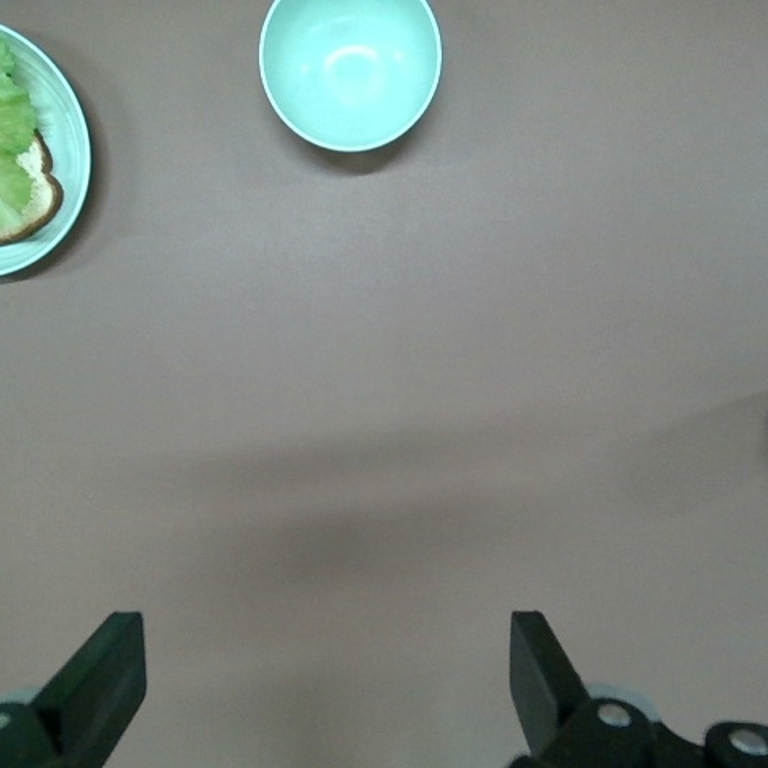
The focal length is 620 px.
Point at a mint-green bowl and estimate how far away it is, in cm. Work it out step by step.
Position in the image: (351, 68)
Opposite edges: (261, 76), (439, 76)
Apparent span = 439 - 261 = 178 px
Physical span ≈ 13.1 cm
Depth = focal length * physical span / apparent span = 620 * 13.1 / 178 = 45.6 cm
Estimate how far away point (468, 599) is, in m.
0.57
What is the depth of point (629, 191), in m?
0.51
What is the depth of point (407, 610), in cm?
56.6
